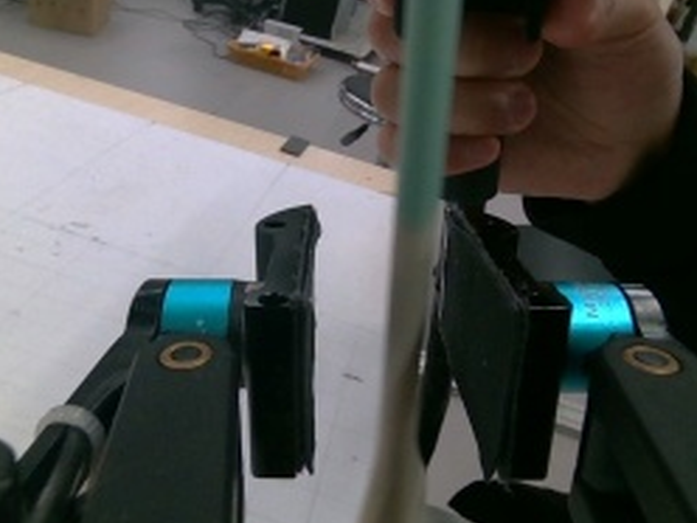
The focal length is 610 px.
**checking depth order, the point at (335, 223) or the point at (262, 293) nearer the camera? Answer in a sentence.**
The point at (262, 293) is closer to the camera.

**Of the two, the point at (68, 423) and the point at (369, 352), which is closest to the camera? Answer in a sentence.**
It's the point at (68, 423).

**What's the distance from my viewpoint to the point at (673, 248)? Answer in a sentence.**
It's about 244 mm away.

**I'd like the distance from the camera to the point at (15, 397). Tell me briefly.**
Estimated at 255 mm.

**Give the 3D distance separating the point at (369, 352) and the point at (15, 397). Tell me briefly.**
About 176 mm apart.

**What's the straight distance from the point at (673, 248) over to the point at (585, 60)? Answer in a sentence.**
It's about 96 mm.

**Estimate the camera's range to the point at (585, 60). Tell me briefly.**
189 mm.

